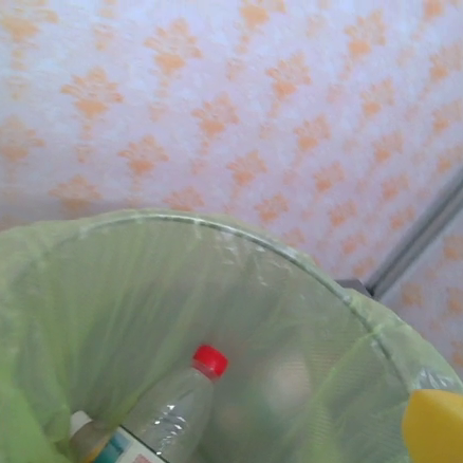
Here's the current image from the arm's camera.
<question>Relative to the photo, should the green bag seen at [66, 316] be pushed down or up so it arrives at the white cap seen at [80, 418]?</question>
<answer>down</answer>
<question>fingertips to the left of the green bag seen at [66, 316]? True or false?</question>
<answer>False</answer>
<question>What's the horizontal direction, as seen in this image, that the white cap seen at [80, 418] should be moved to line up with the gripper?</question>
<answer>right</answer>
